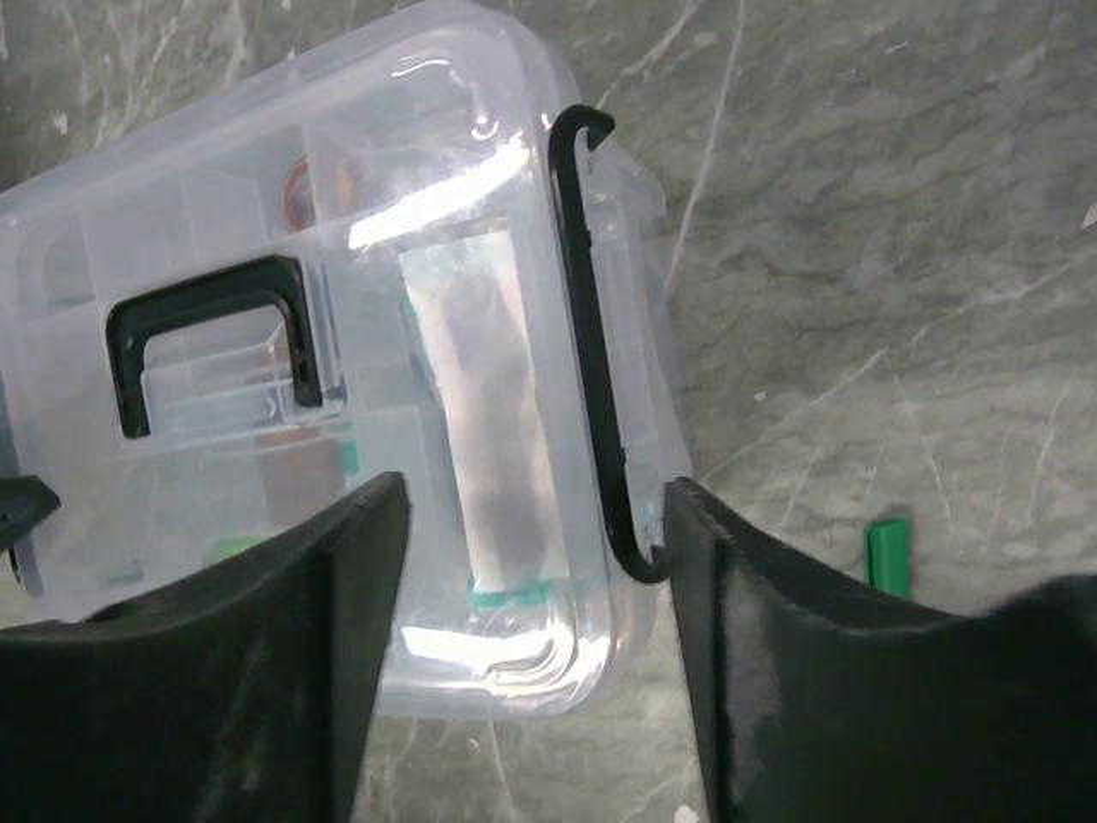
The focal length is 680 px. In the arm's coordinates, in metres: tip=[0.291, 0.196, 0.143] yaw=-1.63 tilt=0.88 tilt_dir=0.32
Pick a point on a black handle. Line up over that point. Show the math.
Black handle: at (268, 282)
Going straight down, the gripper lands at: (559, 477)
Offset right in the picture ≈ -0.078 m
Offset up in the picture ≈ 0.046 m
Picture right, in the arm's axes = (cos(yaw), sin(yaw)) = (cos(-1.63), sin(-1.63)) = (-0.059, -0.998)
Picture up, in the arm's axes = (-sin(yaw), cos(yaw)) = (0.998, -0.059)
Move = offset right × picture right + offset up × picture up = -0.078 × (-0.059, -0.998) + 0.046 × (0.998, -0.059) = (0.051, 0.075) m
Target = tip + move = (0.291, 0.196) + (0.051, 0.075) = (0.342, 0.271) m
Length of the move = √(0.051² + 0.075²) = 0.091 m
Lined up already (within 0.02 m)? 0.091 ≥ 0.02, so no
